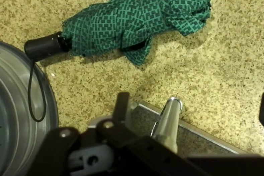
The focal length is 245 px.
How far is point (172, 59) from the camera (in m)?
0.38
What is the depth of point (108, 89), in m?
0.39
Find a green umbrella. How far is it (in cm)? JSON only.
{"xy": [109, 26], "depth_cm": 32.5}
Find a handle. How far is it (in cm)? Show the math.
Position in the image: (44, 46)
Endpoints: (45, 36), (50, 56)
Span in pixels = sqrt((50 - 45)**2 + (56 - 36)**2) = 21 px
Actual span ~ 3.0 cm
Depth = focal length * actual span / span in pixels = 245 * 3.0 / 21 = 35.0 cm
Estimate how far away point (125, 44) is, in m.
0.34
